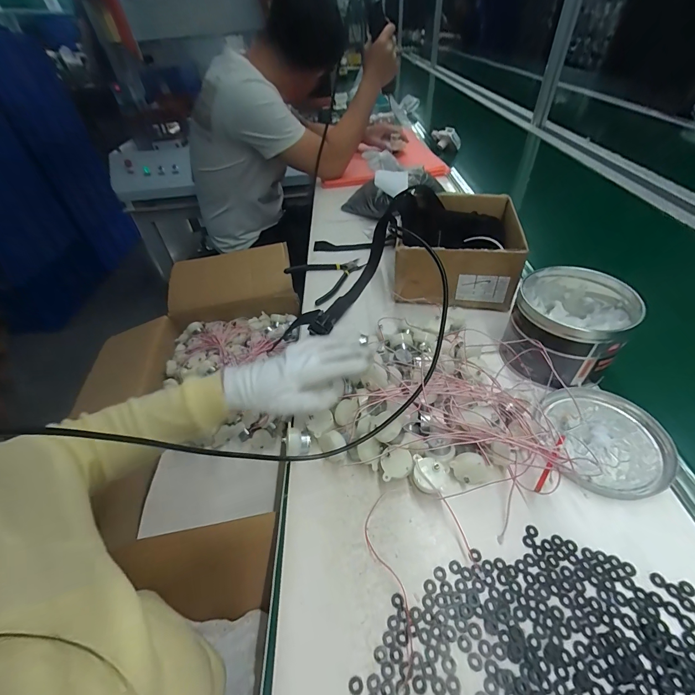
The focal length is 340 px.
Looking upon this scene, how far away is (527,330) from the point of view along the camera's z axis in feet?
1.439

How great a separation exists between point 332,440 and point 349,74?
2567mm

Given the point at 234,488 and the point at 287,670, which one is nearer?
the point at 287,670

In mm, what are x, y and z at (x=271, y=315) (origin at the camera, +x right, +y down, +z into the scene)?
(-156, -65, 699)

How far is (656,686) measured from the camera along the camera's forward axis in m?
0.241

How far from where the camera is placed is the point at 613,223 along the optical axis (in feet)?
4.524

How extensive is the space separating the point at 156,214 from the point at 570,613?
1752 mm

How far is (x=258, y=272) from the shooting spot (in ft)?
2.573

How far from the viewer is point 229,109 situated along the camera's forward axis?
30.06 inches

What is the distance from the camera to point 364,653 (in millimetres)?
264

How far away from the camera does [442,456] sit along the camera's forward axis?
0.353 meters

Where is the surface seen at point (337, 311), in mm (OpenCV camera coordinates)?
(-16, -58, 554)

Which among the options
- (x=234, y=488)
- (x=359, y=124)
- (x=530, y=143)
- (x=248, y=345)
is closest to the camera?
(x=234, y=488)

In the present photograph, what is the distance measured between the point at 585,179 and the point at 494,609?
1.594m

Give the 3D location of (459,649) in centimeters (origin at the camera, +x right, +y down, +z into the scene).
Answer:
(8.7, 23.4, 26.3)

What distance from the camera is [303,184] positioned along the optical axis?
4.728 feet

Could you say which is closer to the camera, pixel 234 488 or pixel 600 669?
pixel 600 669

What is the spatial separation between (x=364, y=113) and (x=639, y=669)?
3.705 ft

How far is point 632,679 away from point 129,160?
1.814 metres

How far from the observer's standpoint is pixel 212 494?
0.532 m

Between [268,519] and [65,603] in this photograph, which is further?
[268,519]

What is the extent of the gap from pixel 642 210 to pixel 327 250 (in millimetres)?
1346

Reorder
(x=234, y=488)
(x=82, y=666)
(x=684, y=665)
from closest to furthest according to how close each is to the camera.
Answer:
(x=82, y=666) → (x=684, y=665) → (x=234, y=488)
